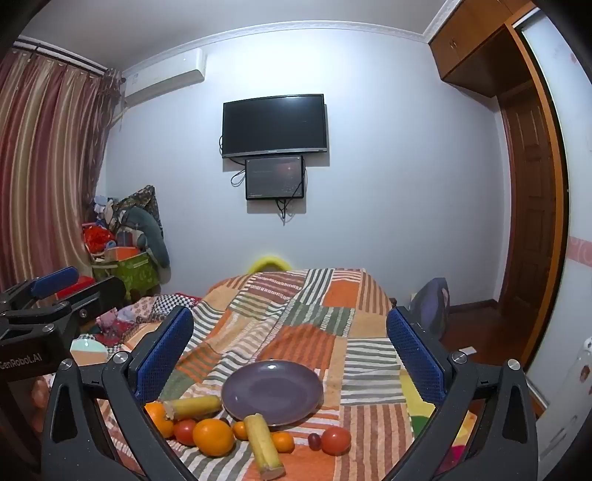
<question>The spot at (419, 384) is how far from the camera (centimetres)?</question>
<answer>7.3 cm from the camera.</answer>
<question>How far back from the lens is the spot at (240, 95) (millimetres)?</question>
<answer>Looks like 1422 mm.</answer>
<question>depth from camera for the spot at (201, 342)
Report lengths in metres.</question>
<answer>Somewhere near 0.552 m.</answer>
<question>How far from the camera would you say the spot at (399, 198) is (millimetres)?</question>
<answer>Maybe 1459 mm.</answer>
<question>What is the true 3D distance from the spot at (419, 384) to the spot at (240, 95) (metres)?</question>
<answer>Estimated: 1.840 m.</answer>
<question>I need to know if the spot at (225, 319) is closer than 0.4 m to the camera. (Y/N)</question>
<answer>N</answer>
